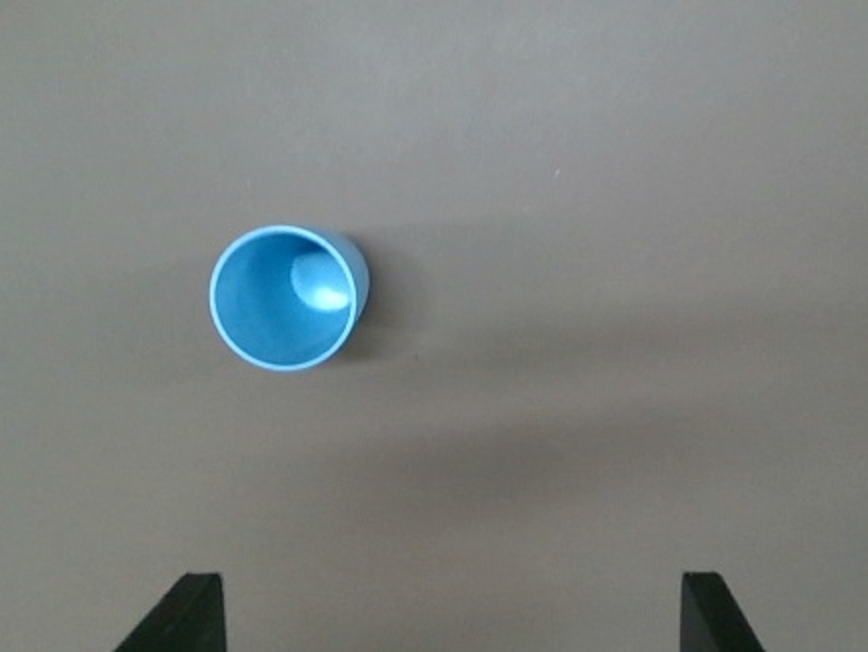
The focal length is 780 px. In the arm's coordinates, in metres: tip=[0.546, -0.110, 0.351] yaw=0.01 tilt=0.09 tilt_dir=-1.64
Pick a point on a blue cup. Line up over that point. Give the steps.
Blue cup: pixel (287, 287)
Spot straight below the gripper: (492, 295)
Error right in the picture ≈ -0.131 m
Error up in the picture ≈ 0.011 m
Picture right, in the arm's axes = (cos(yaw), sin(yaw)) = (cos(0.01), sin(0.01)) = (1.000, 0.010)
Picture up, in the arm's axes = (-sin(yaw), cos(yaw)) = (-0.010, 1.000)
Move = error right × picture right + error up × picture up = -0.131 × (1.000, 0.010) + 0.011 × (-0.010, 1.000) = (-0.131, 0.010) m
Goal = tip + move = (0.546, -0.110) + (-0.131, 0.010) = (0.415, -0.100) m
Length of the move = √((-0.131)² + 0.010²) = 0.131 m
Lined up to begin with (within 0.02 m)? 0.131 ≥ 0.02, so no
